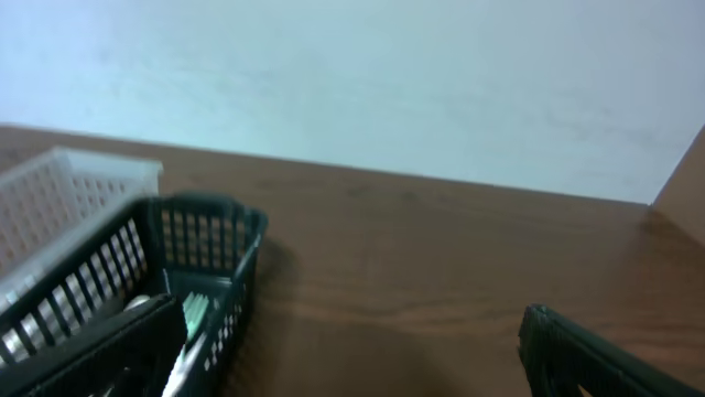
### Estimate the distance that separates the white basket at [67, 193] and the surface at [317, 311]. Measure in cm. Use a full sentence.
The real-world distance between the white basket at [67, 193] and the surface at [317, 311] is approximately 29.6 centimeters.

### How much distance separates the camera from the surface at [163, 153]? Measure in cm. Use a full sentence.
The surface at [163, 153] has a depth from the camera of 59.5 centimeters.

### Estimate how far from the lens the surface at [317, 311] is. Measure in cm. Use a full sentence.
The surface at [317, 311] sits 34.5 centimeters from the camera.

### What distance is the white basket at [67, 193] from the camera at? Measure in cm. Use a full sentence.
The white basket at [67, 193] sits 37.9 centimeters from the camera.

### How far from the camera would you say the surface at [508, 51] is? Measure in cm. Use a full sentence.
From where the picture was taken, the surface at [508, 51] is about 51.4 centimeters away.

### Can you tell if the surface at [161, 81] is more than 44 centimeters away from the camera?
Yep

